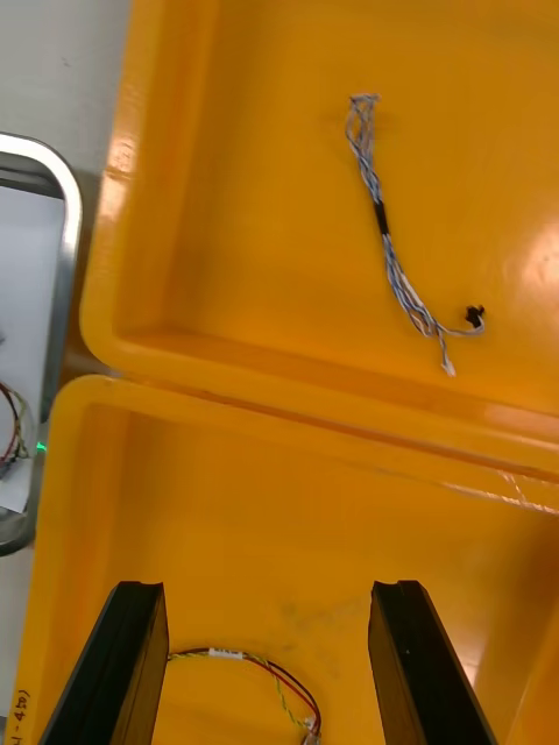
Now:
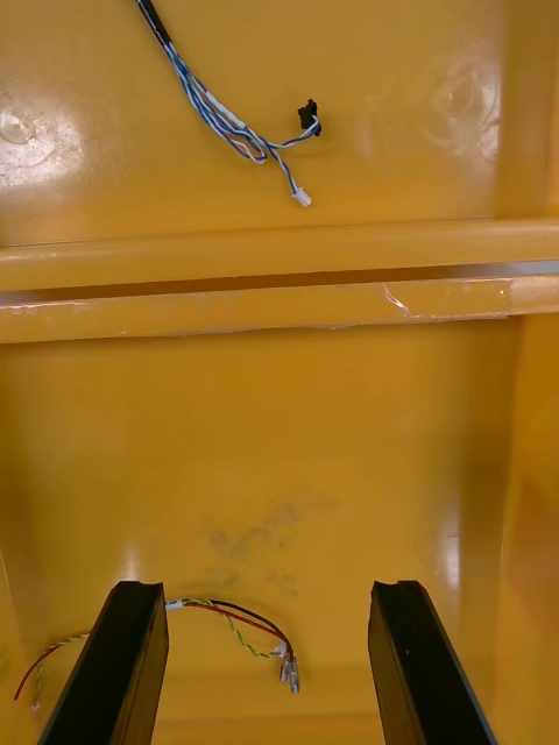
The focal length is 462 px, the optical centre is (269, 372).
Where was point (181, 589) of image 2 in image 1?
[244, 643]
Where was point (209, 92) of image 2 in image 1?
[404, 274]
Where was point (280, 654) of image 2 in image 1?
[309, 726]
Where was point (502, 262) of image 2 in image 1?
out of view
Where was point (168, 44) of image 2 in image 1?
[386, 235]
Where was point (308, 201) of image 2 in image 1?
[453, 373]
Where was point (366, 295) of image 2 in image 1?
[499, 480]
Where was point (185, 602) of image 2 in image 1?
[245, 655]
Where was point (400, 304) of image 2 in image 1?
[522, 493]
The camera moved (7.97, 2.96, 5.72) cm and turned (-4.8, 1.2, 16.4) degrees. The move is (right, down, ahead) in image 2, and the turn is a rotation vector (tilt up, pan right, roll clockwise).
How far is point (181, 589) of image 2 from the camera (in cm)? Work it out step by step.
Same point in image 1: (244, 643)
Lens distortion: small
With the camera's turn undone = (244, 643) rotated by (4.8, -1.2, -16.4) degrees = (305, 591)
Parallax in x = 305 - 181 = 124 px
Pixels from centre = 305 - 269 = 36 px
Depth = (focal length * move right - pixels from centre * move ahead) / parallax = (462 * 7.97 - 36 * 5.72) / 124 = (3682.14 - 205.92) / 124 = 3476.22 / 124 = 28.0 cm
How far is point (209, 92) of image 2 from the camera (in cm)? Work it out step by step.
Same point in image 1: (404, 274)
Lens distortion: small
With the camera's turn undone = (404, 274) rotated by (4.8, -1.2, -16.4) degrees = (358, 200)
Parallax in x = 358 - 209 = 149 px
Pixels from centre = 358 - 269 = 89 px
Depth = (focal length * move right - pixels from centre * move ahead) / parallax = (462 * 7.97 - 89 * 5.72) / 149 = (3682.14 - 509.08) / 149 = 3173.06 / 149 = 21.3 cm
